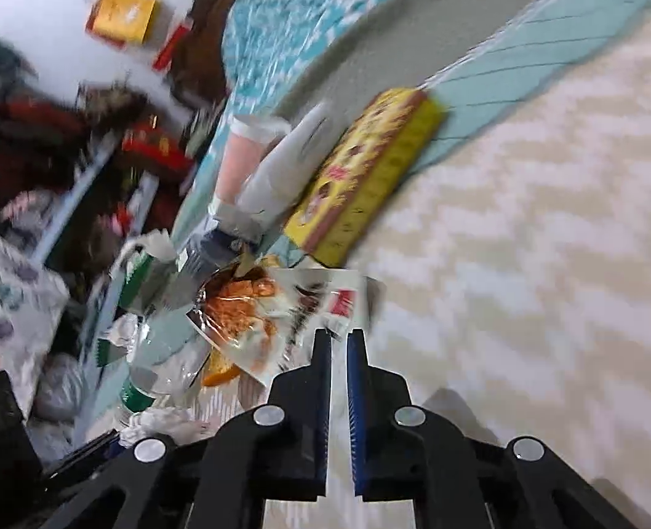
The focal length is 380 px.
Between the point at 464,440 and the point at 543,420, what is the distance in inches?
1.92

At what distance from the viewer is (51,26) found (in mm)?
1635

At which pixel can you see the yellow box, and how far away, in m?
[368, 173], 0.207 m

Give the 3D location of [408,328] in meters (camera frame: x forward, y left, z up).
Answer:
(0.161, -0.036, -0.028)

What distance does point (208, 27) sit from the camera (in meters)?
1.851

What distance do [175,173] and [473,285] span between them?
222.7 centimetres

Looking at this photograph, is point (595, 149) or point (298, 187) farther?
point (298, 187)

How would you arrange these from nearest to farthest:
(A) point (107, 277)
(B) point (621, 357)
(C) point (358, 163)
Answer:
(B) point (621, 357), (C) point (358, 163), (A) point (107, 277)

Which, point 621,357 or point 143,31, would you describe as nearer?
point 621,357

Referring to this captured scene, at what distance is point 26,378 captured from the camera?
85.8 cm

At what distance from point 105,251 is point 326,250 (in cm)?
166.0

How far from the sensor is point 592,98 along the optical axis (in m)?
0.127

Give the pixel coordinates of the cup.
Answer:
(246,146)

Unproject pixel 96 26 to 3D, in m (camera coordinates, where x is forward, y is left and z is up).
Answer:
(1.703, 1.445, 1.464)

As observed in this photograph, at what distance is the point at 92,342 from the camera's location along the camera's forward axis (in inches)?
47.38

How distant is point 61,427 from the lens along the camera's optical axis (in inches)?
36.00

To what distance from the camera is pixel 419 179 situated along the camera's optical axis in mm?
203

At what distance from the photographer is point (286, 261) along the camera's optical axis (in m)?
0.278

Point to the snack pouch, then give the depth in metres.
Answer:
(275,320), 0.205 metres

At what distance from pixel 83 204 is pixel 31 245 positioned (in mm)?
420
